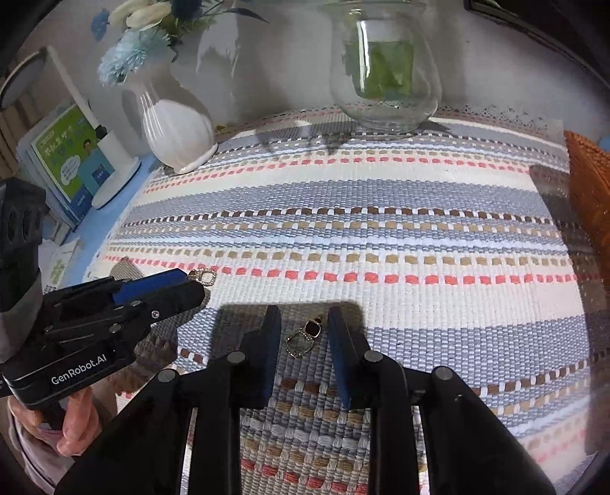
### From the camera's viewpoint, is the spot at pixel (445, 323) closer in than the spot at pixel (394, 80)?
yes

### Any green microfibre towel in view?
no

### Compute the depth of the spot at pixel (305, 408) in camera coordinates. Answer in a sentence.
Measured from the camera, the spot at pixel (305, 408) is 10.3 cm away.

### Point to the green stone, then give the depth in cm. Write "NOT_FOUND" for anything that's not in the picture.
NOT_FOUND

